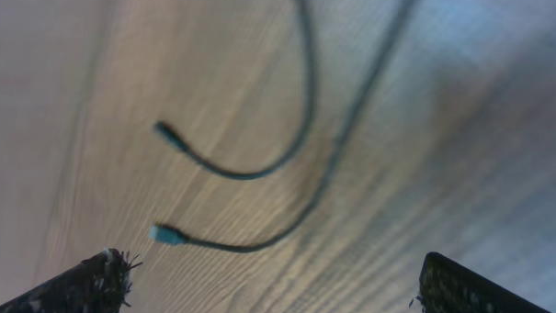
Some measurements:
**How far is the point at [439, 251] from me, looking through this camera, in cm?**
The depth is 16.4 centimetres.

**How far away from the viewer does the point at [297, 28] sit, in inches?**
Somewhere near 7.1 inches.

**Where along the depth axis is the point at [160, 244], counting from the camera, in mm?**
297 millimetres.

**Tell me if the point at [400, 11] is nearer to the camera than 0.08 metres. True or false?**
false

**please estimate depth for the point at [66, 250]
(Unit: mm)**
Looks like 414 millimetres.

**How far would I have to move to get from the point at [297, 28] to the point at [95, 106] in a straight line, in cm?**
It's about 23.8 centimetres.

